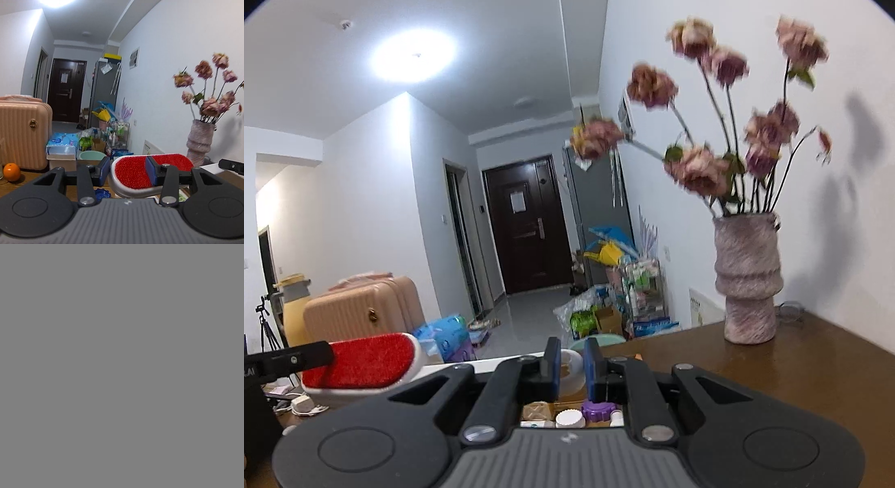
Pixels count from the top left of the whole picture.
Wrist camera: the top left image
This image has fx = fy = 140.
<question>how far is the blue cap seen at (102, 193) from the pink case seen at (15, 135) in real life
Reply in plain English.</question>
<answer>About 33.0cm.</answer>
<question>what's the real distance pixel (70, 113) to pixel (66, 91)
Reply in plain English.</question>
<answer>About 74.3cm, straight-line.</answer>
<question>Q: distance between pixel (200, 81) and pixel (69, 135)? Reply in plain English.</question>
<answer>roughly 90.5cm</answer>
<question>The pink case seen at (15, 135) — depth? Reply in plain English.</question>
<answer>Approximately 35.5cm.</answer>
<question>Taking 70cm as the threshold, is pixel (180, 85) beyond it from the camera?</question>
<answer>no</answer>
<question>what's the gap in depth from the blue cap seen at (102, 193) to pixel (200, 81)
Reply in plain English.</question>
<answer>Something like 51.2cm.</answer>
